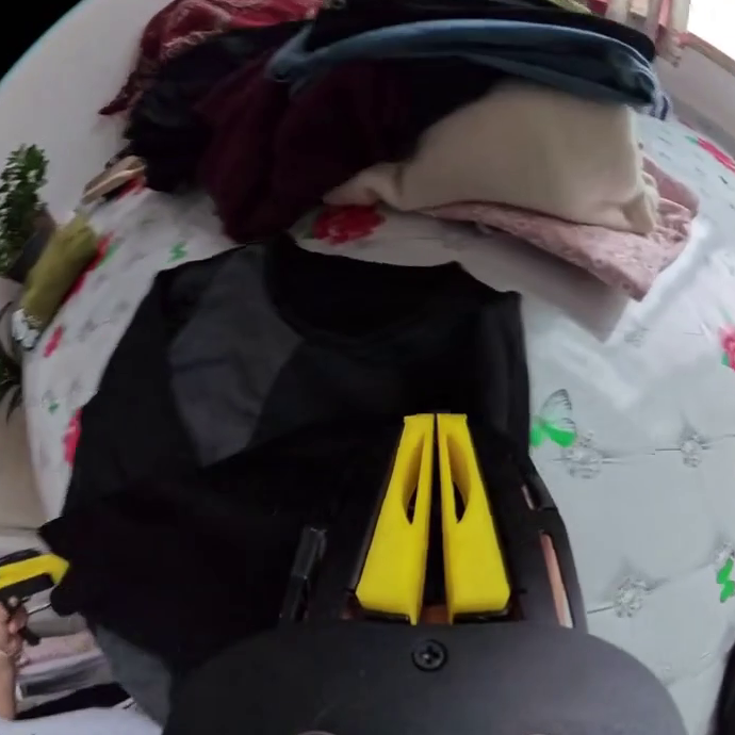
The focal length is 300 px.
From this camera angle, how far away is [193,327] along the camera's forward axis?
1.122 ft

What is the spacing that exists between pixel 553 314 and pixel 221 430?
35.8 cm

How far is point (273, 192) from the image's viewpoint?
39.2 cm

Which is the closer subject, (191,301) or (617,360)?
(617,360)

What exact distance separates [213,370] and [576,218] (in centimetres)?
42.3

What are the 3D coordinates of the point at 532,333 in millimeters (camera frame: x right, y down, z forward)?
(162, -39, 271)

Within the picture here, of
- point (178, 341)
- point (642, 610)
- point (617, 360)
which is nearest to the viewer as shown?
point (642, 610)

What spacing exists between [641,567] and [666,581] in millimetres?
41

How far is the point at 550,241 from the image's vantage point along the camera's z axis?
26.9 cm

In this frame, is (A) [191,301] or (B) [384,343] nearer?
(B) [384,343]

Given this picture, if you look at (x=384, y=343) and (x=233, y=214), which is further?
(x=233, y=214)

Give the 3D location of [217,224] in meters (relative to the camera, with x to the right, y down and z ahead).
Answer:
(-0.274, -0.263, 0.492)

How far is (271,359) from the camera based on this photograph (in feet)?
0.974

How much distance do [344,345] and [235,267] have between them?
21.2 centimetres

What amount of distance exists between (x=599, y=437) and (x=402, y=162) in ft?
1.236

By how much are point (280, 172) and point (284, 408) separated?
1.067 ft

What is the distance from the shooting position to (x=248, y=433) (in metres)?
0.268

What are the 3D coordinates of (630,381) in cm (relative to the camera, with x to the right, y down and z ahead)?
(26.3, 0.2, 22.8)

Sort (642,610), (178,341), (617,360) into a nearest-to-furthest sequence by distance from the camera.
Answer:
(642,610) → (617,360) → (178,341)

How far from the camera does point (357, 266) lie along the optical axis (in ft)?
1.120

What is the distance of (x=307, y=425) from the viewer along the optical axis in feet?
0.853

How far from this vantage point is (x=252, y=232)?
419mm

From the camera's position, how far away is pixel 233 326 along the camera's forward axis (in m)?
0.328
